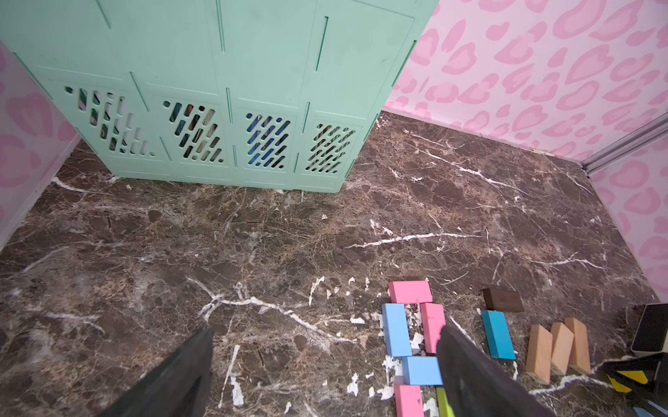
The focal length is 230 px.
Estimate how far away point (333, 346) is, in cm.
29.8
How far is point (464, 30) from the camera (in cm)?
43.7
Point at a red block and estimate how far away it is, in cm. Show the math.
Location: (407, 291)
Edge pixels: (389, 293), (430, 291)
Span in pixels = √((430 − 389)² + (293 − 291)²) = 41 px
Actual span ≈ 6.3 cm
Depth = focal length × actual span / span in pixels = 230 × 6.3 / 41 = 35.3 cm
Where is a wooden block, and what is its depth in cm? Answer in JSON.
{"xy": [539, 353], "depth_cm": 35.0}
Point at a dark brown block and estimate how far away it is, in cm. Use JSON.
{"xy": [502, 300], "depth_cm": 38.6}
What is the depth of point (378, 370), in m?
0.299
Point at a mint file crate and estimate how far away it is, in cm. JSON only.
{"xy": [212, 91], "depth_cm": 23.1}
